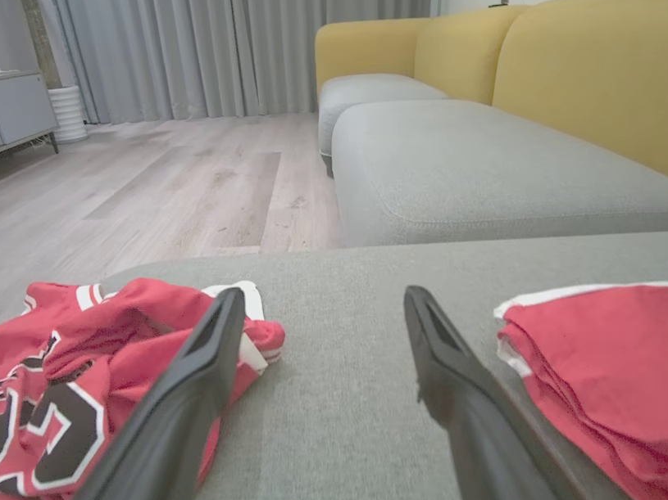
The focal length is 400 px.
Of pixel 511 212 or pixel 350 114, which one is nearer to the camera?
pixel 511 212

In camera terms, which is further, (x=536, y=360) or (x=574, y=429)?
(x=536, y=360)

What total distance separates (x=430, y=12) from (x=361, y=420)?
3.807 meters

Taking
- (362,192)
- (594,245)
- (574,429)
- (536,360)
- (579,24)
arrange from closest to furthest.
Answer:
(574,429)
(536,360)
(594,245)
(362,192)
(579,24)

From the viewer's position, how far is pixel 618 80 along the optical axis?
916mm

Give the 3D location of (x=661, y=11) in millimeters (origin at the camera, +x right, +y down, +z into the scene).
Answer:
(663, -485, 810)

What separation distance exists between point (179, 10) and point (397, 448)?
3.843 meters

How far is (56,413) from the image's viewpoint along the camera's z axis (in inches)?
6.96

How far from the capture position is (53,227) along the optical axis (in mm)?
1488

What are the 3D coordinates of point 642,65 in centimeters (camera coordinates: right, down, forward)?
(64.6, -38.8, 84.6)

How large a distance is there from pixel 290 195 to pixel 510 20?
1.048 m

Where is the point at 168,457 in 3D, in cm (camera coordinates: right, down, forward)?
(-2.5, 3.2, 5.9)

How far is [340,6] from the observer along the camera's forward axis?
3.300m

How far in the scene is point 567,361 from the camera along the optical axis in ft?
0.709

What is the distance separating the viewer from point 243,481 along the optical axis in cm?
20.3

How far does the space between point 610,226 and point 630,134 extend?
410 mm

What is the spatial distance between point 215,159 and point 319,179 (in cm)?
74.6

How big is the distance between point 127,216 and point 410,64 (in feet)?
6.669

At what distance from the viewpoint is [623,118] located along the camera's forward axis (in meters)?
0.901

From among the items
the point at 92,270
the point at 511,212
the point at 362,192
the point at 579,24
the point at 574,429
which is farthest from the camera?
the point at 92,270

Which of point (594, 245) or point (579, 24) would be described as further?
point (579, 24)

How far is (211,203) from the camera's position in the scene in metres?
1.654

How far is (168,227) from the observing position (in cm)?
144.9
